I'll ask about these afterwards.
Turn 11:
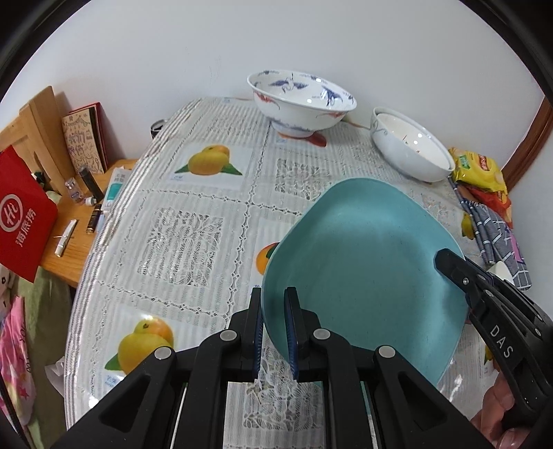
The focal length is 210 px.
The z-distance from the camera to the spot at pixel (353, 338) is 12.4 cm.
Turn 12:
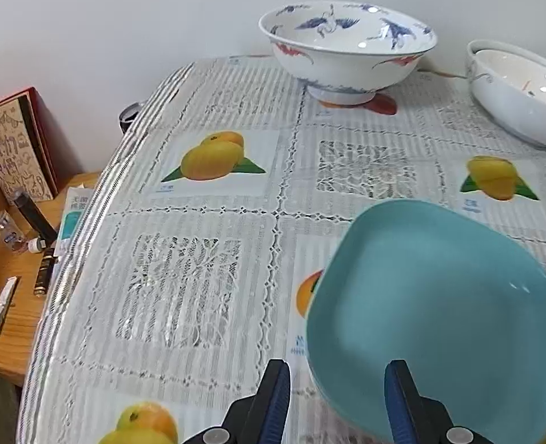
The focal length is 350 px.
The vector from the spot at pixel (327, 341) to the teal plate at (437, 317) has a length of 6.7 cm.
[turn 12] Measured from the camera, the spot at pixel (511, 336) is 16.3 cm away.
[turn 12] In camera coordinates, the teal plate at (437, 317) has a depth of 17.7 cm.
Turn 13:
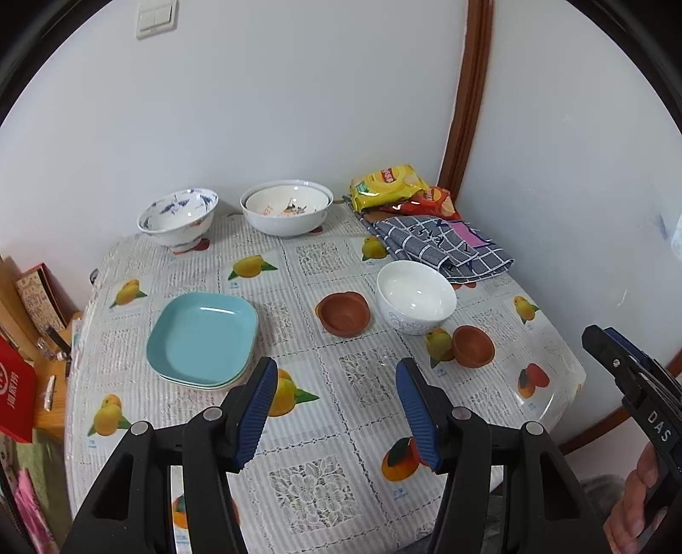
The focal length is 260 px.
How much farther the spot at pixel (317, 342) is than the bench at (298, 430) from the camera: 8.8 cm.
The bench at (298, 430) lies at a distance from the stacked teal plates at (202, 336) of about 17.6 cm.
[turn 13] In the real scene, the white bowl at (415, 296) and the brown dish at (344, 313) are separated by 11.6 cm, point to point.
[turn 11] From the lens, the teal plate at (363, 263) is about 14.1 cm away.
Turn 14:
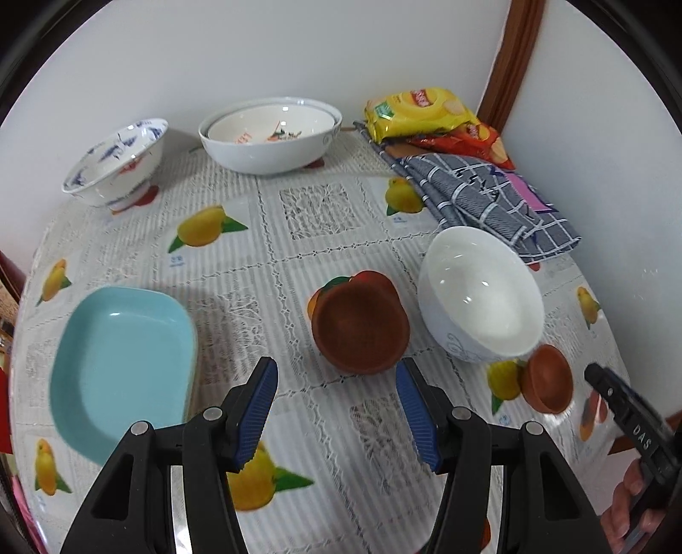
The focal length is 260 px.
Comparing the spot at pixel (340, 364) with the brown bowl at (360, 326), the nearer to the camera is the spot at pixel (340, 364).
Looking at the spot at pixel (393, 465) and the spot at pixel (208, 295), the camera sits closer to the spot at pixel (393, 465).
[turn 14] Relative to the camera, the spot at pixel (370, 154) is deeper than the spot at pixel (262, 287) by 14.4 cm.
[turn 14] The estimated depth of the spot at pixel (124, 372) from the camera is 15.3 cm.
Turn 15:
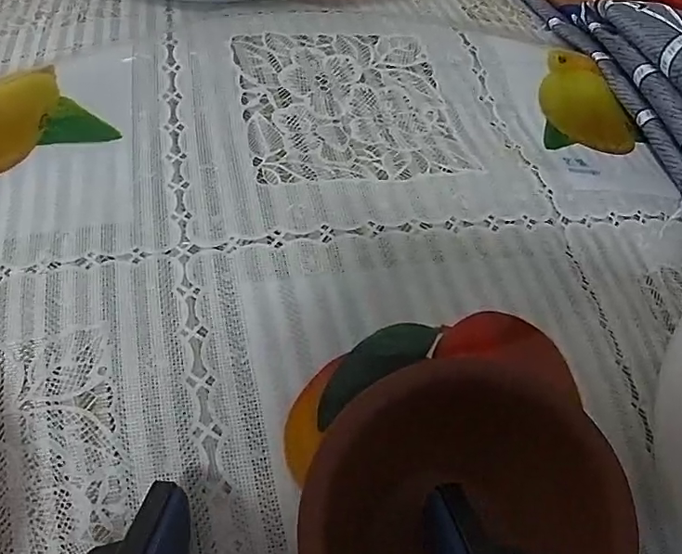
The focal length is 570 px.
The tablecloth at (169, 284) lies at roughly 14.7 cm from the camera.
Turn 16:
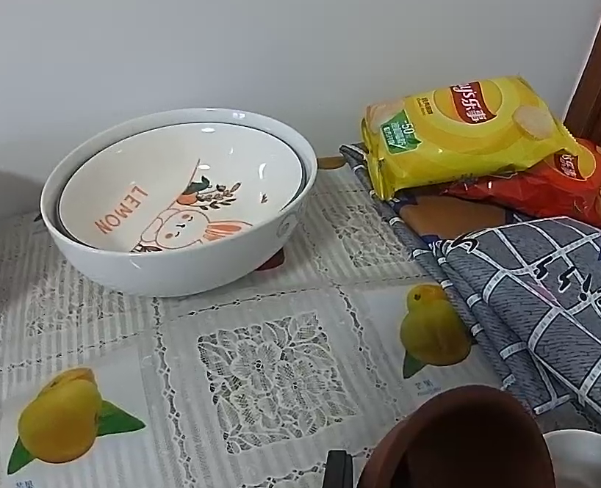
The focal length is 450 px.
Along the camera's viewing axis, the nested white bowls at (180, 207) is 35.6 cm out.
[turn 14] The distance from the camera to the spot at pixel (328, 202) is 28.9 cm.
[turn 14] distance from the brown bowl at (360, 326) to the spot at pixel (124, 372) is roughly 19.7 cm
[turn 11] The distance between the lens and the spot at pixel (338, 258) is 13.9 cm.
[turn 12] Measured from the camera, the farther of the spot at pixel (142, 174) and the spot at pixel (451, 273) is the spot at pixel (142, 174).
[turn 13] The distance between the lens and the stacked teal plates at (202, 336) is 31.7 cm.
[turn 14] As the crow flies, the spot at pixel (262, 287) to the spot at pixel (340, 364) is 10.0 cm.
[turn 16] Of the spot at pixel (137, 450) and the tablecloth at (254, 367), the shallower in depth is the spot at pixel (137, 450).
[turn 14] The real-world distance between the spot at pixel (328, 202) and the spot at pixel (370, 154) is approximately 15.3 cm.
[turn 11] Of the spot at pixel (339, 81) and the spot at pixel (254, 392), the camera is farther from the spot at pixel (339, 81).
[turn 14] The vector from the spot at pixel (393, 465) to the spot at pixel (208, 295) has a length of 20.5 cm.
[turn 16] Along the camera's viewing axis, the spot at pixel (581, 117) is 52.2 cm out.
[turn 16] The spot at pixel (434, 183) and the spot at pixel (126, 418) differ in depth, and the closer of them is the spot at pixel (126, 418).
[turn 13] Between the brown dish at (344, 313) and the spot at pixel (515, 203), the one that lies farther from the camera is the spot at pixel (515, 203).
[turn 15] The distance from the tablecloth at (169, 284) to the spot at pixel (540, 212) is 12.4 cm.
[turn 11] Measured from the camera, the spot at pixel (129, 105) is 35.7 cm away.
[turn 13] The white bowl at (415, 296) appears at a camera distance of 40.0 cm.
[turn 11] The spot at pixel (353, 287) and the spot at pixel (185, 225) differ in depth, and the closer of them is the spot at pixel (353, 287).
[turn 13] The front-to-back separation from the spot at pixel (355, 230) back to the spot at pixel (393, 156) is 8.7 cm.
